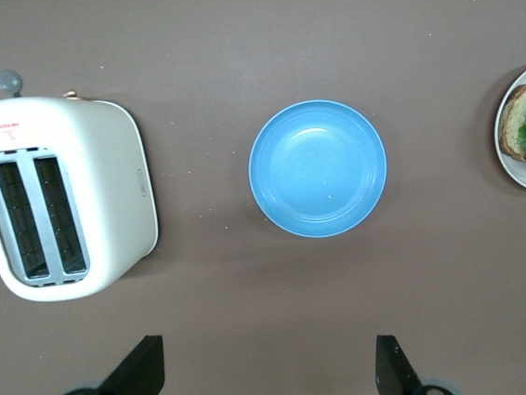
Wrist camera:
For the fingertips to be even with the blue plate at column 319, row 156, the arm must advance 37.5 cm.
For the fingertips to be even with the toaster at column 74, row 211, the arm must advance 21.6 cm.
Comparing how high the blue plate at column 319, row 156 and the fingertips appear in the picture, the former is higher.
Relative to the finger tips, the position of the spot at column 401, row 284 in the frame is higher.
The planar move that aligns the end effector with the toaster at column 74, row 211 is 22.1 cm left and 3.8 cm up.
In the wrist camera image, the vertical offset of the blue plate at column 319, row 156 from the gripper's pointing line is 10.3 cm up.
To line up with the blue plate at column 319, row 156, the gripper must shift right.
